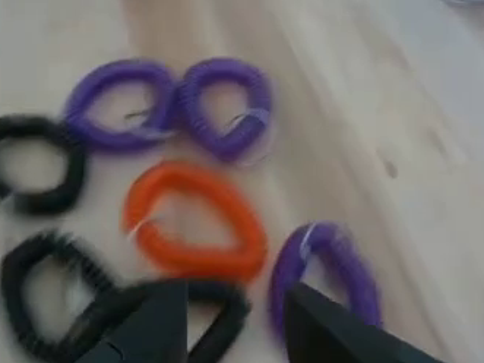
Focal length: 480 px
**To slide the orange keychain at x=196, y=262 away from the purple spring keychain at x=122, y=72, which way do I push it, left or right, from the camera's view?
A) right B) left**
A) right

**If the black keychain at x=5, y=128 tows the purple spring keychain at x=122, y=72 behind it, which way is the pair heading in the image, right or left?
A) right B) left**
B) left

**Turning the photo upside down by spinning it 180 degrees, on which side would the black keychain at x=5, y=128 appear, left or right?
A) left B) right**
B) right

